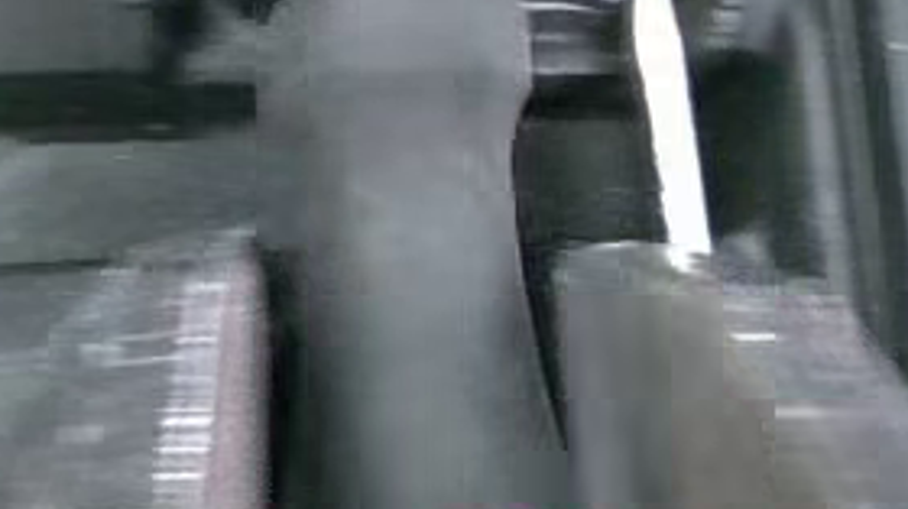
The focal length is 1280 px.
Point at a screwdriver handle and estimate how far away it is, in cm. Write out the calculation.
Location: (413, 342)
Endpoints: (296, 386), (540, 355)
Size in the image = √((540 − 296)² + (386 − 355)²) = 246 px
Real size ≈ 1.8 cm
Distance = focal length × real size ÷ size in the image = 1280 × 1.8 ÷ 246 = 9.4 cm
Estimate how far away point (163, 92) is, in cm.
12.1
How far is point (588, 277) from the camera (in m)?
0.10
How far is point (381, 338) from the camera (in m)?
0.09
